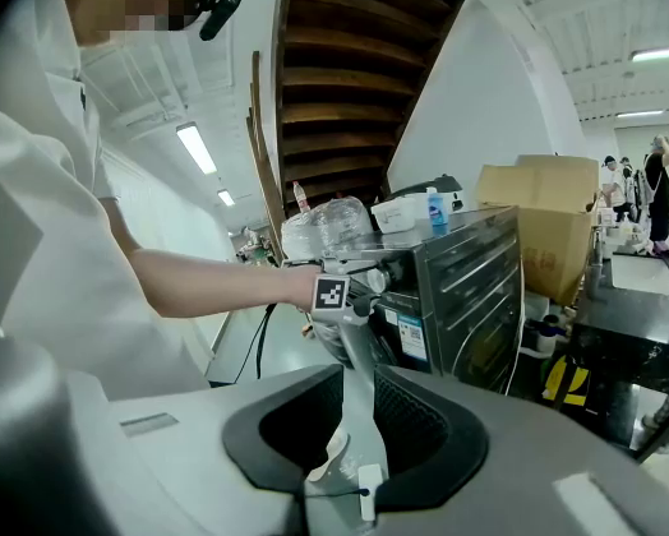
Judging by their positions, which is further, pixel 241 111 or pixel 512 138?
pixel 241 111

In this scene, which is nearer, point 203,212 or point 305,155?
point 305,155

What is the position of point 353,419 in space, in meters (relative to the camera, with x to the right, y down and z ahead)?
(0.078, 0.818, 0.877)

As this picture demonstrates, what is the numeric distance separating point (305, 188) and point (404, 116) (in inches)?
48.17

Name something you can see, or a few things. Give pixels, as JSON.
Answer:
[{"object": "brown wooden staircase", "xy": [361, 69]}]

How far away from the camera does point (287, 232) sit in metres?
1.34

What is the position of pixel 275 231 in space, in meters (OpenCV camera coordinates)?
(-0.633, -0.385, 2.027)

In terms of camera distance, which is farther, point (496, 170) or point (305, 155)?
point (305, 155)

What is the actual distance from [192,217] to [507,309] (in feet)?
12.63

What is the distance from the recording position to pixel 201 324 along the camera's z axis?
2.08 m

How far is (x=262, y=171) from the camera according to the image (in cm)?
185.2

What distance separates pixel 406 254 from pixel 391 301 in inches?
5.09

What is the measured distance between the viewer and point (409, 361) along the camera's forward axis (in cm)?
40.8

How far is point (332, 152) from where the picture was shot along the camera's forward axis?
169.4 cm

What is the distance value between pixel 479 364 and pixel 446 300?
299 millimetres

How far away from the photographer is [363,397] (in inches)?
39.25

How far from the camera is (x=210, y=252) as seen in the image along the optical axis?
129.52 inches

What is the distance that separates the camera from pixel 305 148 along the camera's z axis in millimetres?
1502
